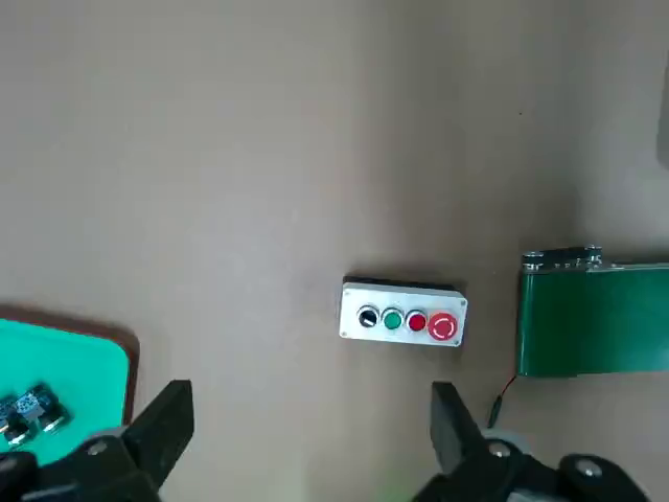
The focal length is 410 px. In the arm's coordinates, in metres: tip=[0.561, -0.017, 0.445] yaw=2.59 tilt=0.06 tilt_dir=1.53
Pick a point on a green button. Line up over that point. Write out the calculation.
Green button: pixel (393, 319)
Spot straight below the gripper: (326, 236)
Offset right in the image ≈ 0.088 m
Offset up in the image ≈ -0.102 m
Image right, in the arm's axes = (cos(yaw), sin(yaw)) = (cos(2.59), sin(2.59)) = (-0.852, 0.524)
Image up, in the arm's axes = (-sin(yaw), cos(yaw)) = (-0.524, -0.852)
Move = offset right * image right + offset up * image up = 0.088 * (-0.852, 0.524) + (-0.102) * (-0.524, -0.852) = (-0.022, 0.133) m
Target = tip + move = (0.561, -0.017) + (-0.022, 0.133) = (0.539, 0.116) m
Length of the move = sqrt((-0.022)^2 + 0.133^2) = 0.135 m
Already lined up (within 0.02 m)? 0.135 >= 0.02, so no
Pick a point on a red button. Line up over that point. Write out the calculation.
Red button: pixel (442, 326)
Spot straight below the gripper: (326, 236)
Offset right in the image ≈ 0.153 m
Offset up in the image ≈ -0.110 m
Image right, in the arm's axes = (cos(yaw), sin(yaw)) = (cos(2.59), sin(2.59)) = (-0.852, 0.524)
Image up, in the arm's axes = (-sin(yaw), cos(yaw)) = (-0.524, -0.852)
Move = offset right * image right + offset up * image up = 0.153 * (-0.852, 0.524) + (-0.110) * (-0.524, -0.852) = (-0.073, 0.174) m
Target = tip + move = (0.561, -0.017) + (-0.073, 0.174) = (0.488, 0.157) m
Length of the move = sqrt((-0.073)^2 + 0.174^2) = 0.189 m
Already lined up (within 0.02 m)? 0.189 >= 0.02, so no
